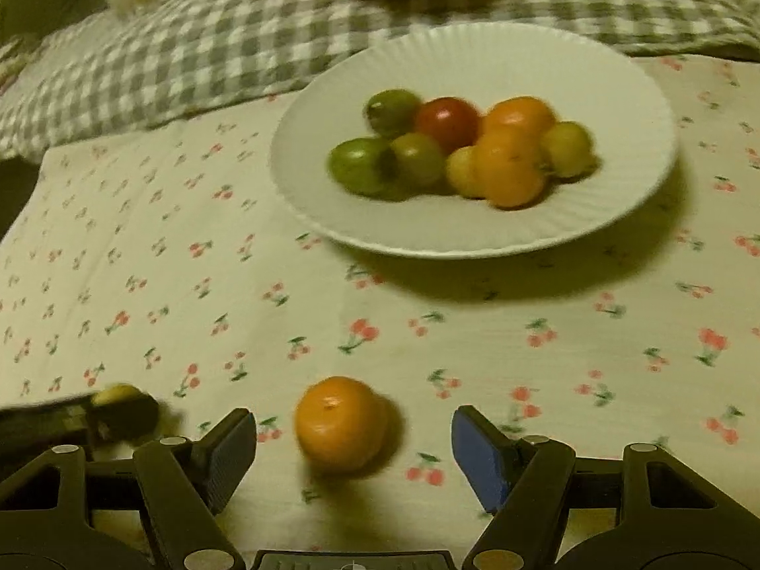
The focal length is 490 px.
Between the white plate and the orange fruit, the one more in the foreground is the orange fruit.
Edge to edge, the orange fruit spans 1.3 in.
